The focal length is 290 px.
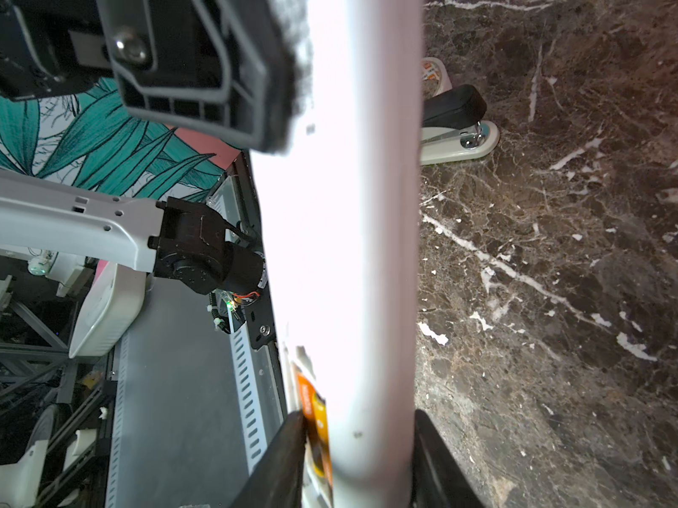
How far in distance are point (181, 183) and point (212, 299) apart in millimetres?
301

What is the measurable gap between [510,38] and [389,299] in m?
0.39

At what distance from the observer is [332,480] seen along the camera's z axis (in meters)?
0.07

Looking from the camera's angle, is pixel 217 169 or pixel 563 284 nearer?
pixel 563 284

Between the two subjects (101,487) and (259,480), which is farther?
(101,487)

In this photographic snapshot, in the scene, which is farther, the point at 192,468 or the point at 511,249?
the point at 192,468

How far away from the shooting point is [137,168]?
1.953 feet

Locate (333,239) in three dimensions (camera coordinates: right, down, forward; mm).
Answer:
(-1, -2, 50)

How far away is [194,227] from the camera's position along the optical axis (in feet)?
1.09

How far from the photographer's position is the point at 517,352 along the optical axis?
0.692 feet

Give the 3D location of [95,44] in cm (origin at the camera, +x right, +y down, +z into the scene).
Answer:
(-7.8, -6.3, 9.8)

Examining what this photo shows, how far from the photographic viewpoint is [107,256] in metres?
0.30

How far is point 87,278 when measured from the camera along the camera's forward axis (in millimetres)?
1055

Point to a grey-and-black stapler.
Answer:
(457, 127)

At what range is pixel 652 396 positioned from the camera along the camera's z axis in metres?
0.16

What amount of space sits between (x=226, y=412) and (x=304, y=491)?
0.36 meters

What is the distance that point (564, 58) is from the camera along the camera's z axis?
26.2cm

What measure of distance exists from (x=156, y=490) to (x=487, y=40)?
2.368 feet
